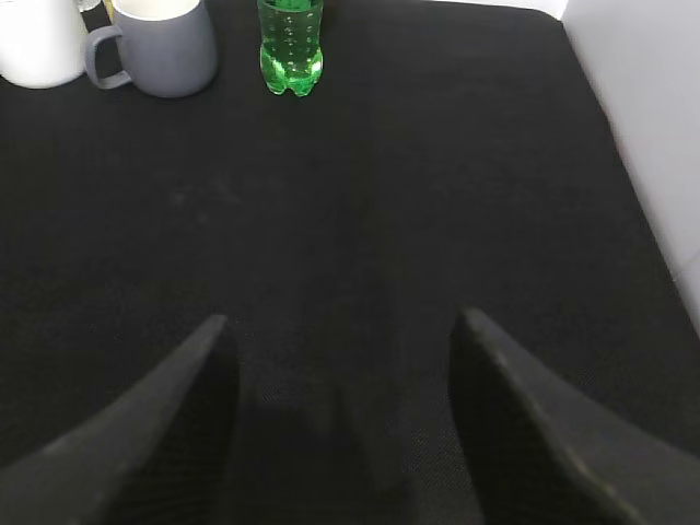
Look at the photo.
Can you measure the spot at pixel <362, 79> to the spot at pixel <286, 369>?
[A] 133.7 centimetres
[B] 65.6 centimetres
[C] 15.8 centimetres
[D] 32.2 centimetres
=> D
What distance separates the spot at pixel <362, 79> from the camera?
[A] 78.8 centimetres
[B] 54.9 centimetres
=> B
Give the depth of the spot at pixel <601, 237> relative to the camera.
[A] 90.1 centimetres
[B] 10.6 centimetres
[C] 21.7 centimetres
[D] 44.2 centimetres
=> D
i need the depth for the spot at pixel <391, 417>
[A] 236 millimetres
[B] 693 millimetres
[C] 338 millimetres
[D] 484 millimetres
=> C
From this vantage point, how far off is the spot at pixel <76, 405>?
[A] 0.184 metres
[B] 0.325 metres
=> B
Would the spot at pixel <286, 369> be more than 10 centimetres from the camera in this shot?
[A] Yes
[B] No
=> A
